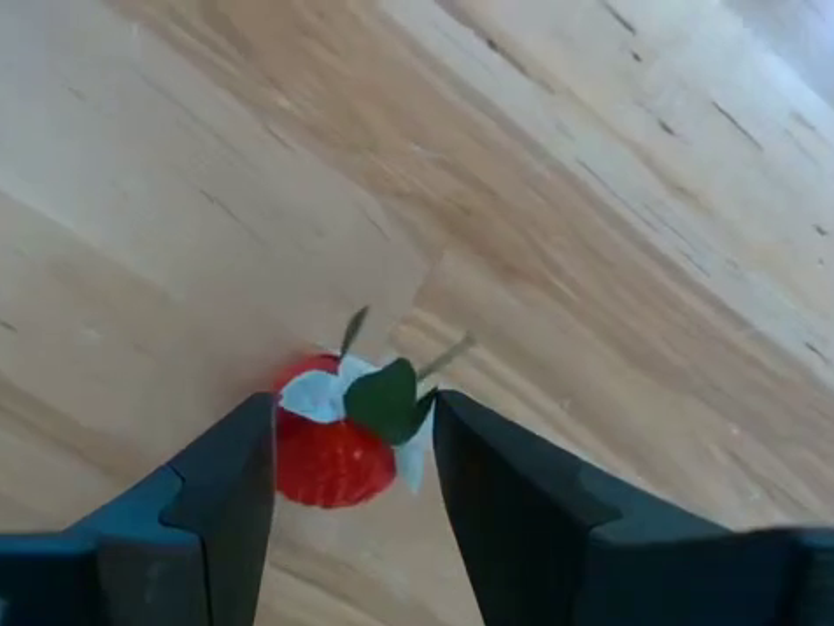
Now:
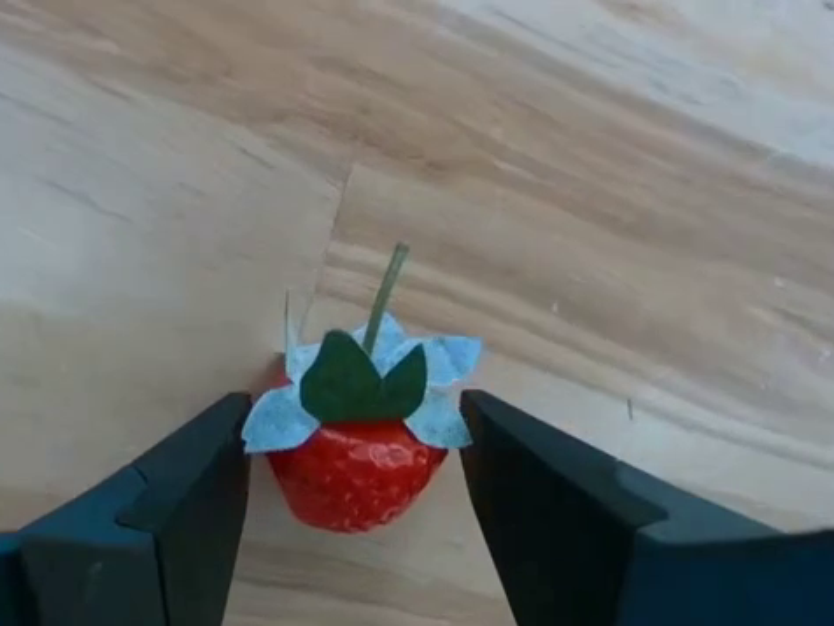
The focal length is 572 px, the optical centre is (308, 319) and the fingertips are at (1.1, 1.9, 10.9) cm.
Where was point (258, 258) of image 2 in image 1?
[352, 301]
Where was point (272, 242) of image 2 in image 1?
[366, 292]
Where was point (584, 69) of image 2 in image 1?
[636, 227]
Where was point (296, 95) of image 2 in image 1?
[418, 183]
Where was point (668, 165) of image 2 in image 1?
[676, 317]
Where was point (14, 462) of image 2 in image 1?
[108, 411]
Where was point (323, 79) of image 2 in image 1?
[442, 177]
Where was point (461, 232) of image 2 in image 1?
[513, 327]
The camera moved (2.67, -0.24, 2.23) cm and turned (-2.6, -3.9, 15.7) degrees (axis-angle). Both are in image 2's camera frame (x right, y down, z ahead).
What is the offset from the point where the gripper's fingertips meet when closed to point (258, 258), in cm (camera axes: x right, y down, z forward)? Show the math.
Match in image 1: (352, 301)
Lens distortion: small
With the camera's turn undone = (352, 301) rotated by (2.6, 3.9, -15.7) degrees = (381, 258)
Parallax in x = 381 − 258 = 123 px
Pixels from centre = 381 − 308 = 73 px
Depth = (focal length × move right − pixels from centre × move ahead) ÷ parallax = (572 × 2.67 − 73 × 2.23) ÷ 123 = (1527.24 − 162.79) ÷ 123 = 1364.45 ÷ 123 = 11.1 cm
Right of the camera = (x − centre x) × depth ÷ focal length = (258 − 308) × 11.1 ÷ 572 = -1.0 cm
Down from the camera = (y − centre y) × depth ÷ focal length = (258 − 319) × 11.1 ÷ 572 = -1.2 cm
Offset = (right, down, depth) − fingertips = (-1.0, -1.2, 11.1) − (1.1, 1.9, 10.9) = (-2.1, -3.1, 0.2) cm
Between the fingers? no
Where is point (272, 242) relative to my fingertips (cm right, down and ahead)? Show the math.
Match in image 1: (366, 292)
Lens distortion: small
With the camera's turn undone = (366, 292) rotated by (2.6, 3.9, -15.7) degrees = (392, 246)
Parallax in x = 392 − 272 = 120 px
Pixels from centre = 392 − 308 = 84 px
Depth = (focal length × move right − pixels from centre × move ahead) ÷ parallax = (572 × 2.67 − 84 × 2.23) ÷ 120 = (1527.24 − 187.32) ÷ 120 = 1339.92 ÷ 120 = 11.2 cm
Right of the camera = (x − centre x) × depth ÷ focal length = (272 − 308) × 11.2 ÷ 572 = -0.7 cm
Down from the camera = (y − centre y) × depth ÷ focal length = (242 − 319) × 11.2 ÷ 572 = -1.5 cm
Offset = (right, down, depth) − fingertips = (-0.7, -1.5, 11.2) − (1.1, 1.9, 10.9) = (-1.8, -3.4, 0.3) cm
Between the fingers? no
